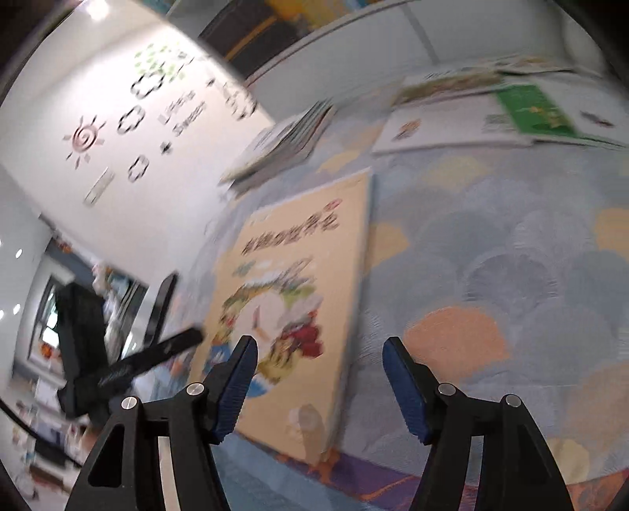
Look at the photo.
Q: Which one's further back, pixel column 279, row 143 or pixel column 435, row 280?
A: Pixel column 279, row 143
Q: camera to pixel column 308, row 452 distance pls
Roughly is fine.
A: 11 centimeters
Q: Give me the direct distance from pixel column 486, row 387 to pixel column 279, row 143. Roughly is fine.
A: 36 centimeters
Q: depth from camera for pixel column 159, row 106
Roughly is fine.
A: 115 centimeters
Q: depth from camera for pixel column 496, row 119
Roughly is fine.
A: 14 centimeters
